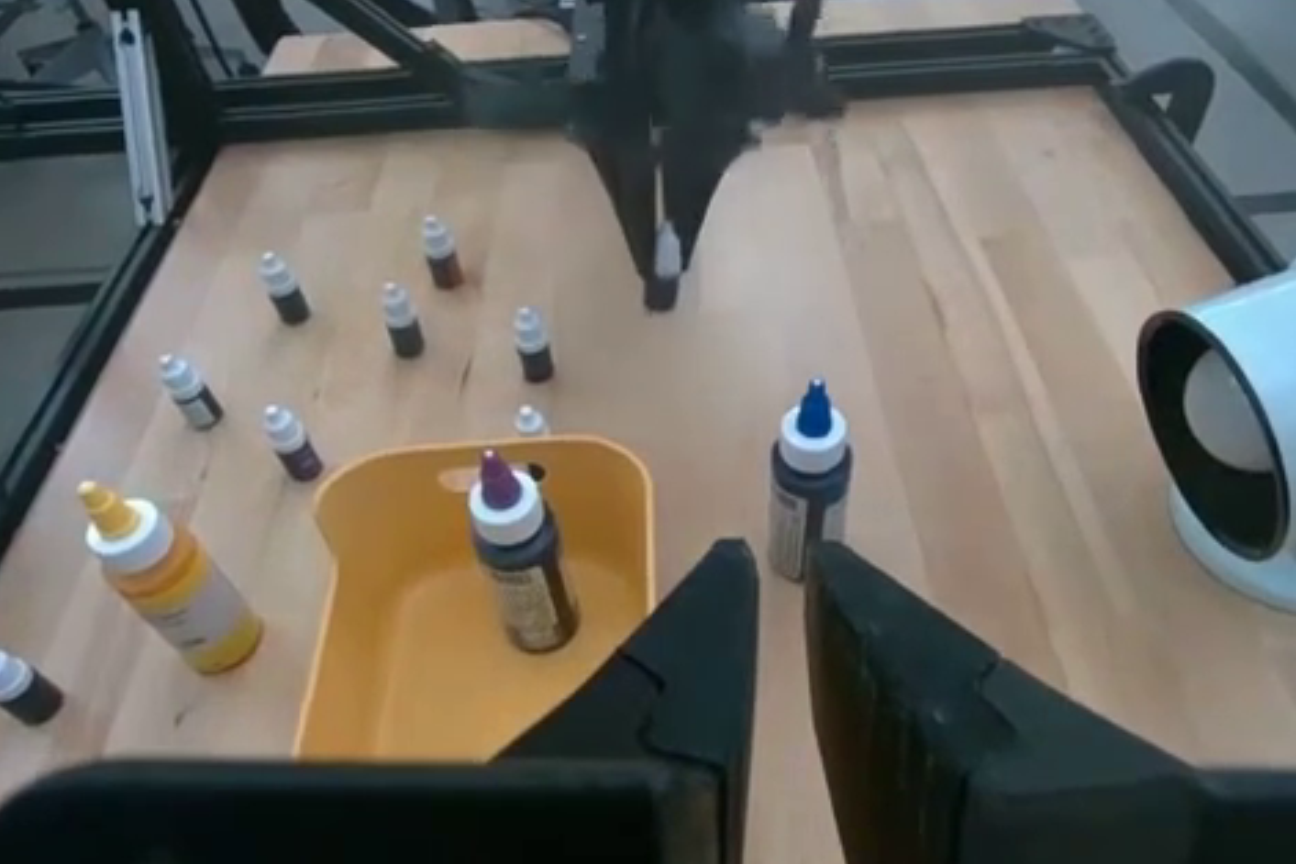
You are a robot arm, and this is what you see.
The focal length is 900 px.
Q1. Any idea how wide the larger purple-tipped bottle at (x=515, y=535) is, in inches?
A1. 1.2 inches.

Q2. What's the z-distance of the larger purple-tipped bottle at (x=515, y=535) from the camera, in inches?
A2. 13.7 inches.

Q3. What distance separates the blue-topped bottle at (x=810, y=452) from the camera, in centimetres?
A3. 36.6 centimetres.

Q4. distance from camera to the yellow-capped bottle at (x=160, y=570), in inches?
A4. 14.1 inches.

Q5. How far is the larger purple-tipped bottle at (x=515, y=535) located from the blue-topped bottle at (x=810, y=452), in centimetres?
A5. 12.2 centimetres.

